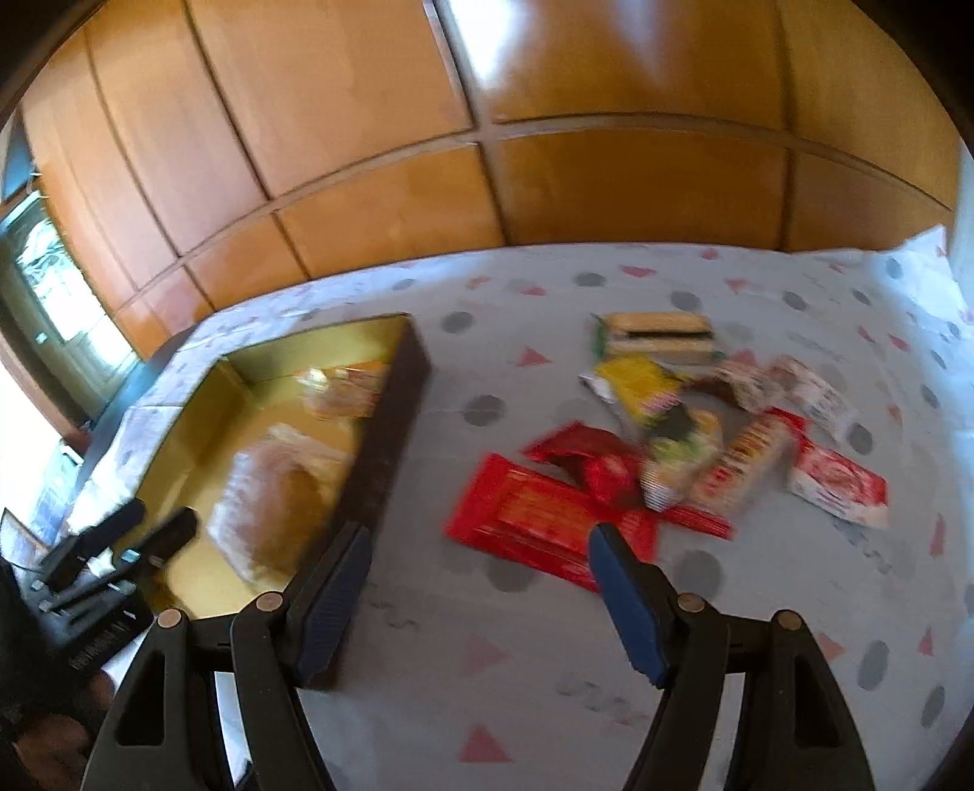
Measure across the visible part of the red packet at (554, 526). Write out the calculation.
True size: about 5.1 cm
Endpoints: (538, 570), (571, 485)
Apparent size = sqrt((571 - 538)^2 + (570 - 485)^2) = 91 px
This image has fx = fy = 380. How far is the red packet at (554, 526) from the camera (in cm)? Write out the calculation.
Distance = focal length * true size / apparent size = 380 * 5.1 / 91 = 21.3 cm
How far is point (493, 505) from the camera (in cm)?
21.3
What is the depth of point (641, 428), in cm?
21.1
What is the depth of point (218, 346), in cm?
53.3
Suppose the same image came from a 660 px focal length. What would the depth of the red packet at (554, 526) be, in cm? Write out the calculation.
Distance = focal length * true size / apparent size = 660 * 5.1 / 91 = 37.0 cm
